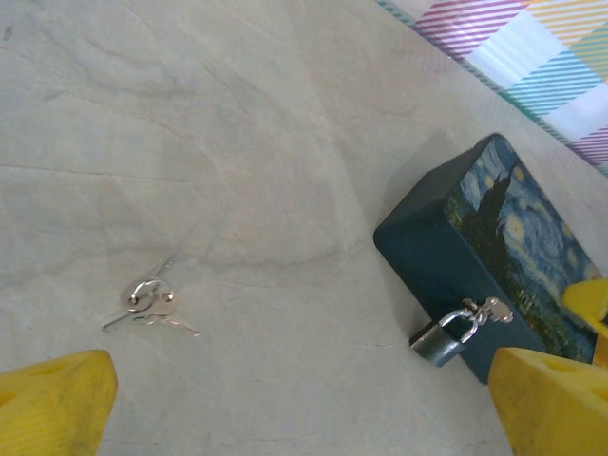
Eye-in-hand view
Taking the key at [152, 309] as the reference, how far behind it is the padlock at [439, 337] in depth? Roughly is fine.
7 cm.
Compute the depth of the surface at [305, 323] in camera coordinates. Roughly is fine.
25 cm.
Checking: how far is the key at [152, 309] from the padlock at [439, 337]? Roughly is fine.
20 cm.
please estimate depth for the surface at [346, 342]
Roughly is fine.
26 cm.
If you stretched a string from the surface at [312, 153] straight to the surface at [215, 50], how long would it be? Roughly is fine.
11 cm.
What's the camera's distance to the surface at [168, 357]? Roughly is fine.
20 cm.
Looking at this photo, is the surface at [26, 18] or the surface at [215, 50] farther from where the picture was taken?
The surface at [215, 50].
